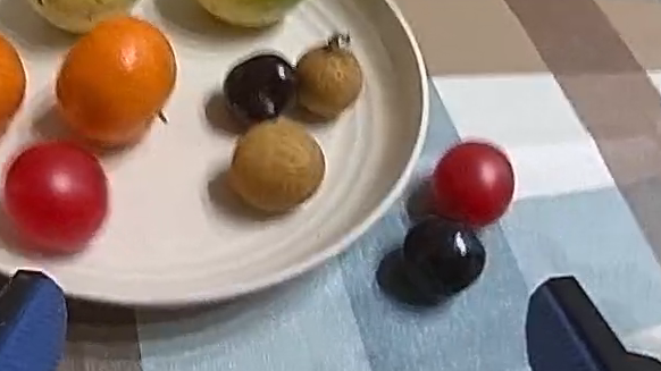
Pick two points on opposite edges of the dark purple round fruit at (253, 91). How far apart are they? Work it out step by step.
True size: about 2.5 cm
Opposite edges: (229, 104), (295, 71)
Size in the image = sqrt((295 - 229)^2 + (104 - 71)^2) = 74 px
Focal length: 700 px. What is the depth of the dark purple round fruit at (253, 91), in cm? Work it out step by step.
Depth = focal length * true size / size in the image = 700 * 2.5 / 74 = 23.6 cm
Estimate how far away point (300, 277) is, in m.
0.214
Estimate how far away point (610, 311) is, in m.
0.227
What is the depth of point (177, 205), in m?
0.219
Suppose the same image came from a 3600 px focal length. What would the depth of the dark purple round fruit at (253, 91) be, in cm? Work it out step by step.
Depth = focal length * true size / size in the image = 3600 * 2.5 / 74 = 121.6 cm
